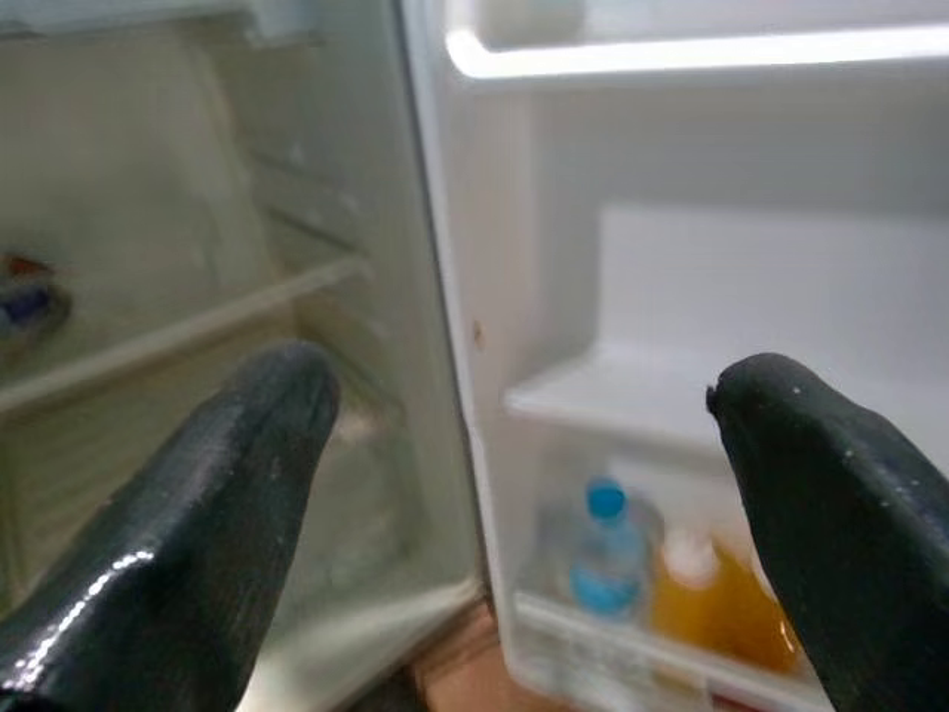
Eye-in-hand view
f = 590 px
gripper opening for the blue cap seen at <604, 496> (millimeters): 28
the blue cap seen at <604, 496> range from camera (millimeters): 458
